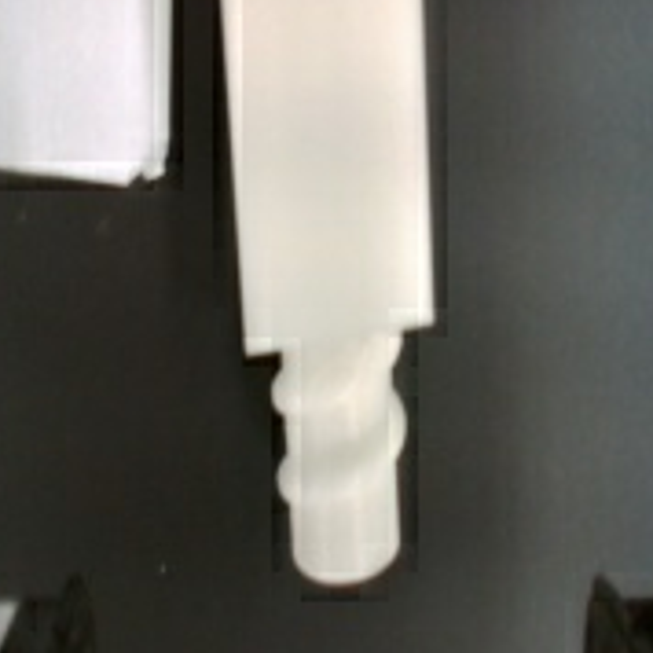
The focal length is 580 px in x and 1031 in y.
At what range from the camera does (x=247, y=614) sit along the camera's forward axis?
0.127 metres

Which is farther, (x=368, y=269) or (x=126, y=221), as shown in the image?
(x=126, y=221)

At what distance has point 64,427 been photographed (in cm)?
12.2

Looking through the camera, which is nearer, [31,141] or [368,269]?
[368,269]

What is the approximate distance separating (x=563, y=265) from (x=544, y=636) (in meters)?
0.047

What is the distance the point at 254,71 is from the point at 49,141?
0.053 meters

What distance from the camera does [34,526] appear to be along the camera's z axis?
0.123 metres

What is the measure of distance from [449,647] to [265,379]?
0.053 meters

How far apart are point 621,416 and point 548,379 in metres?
0.017

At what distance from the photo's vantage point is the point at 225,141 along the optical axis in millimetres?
119

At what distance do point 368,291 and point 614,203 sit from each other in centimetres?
6.3

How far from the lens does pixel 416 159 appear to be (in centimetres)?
9.2

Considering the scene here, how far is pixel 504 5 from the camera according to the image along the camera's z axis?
12.0cm

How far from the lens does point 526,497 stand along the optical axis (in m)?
0.129

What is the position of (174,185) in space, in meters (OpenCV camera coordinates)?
(-0.032, -0.016, 0.119)

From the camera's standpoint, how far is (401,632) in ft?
0.425

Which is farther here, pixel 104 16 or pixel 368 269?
pixel 104 16

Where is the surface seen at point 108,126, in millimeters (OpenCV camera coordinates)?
(-45, -23, 117)

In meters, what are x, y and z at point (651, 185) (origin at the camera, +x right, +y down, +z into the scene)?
(0.068, -0.017, 0.124)

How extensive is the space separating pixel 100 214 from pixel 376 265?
61mm

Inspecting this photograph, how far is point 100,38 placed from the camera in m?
0.116
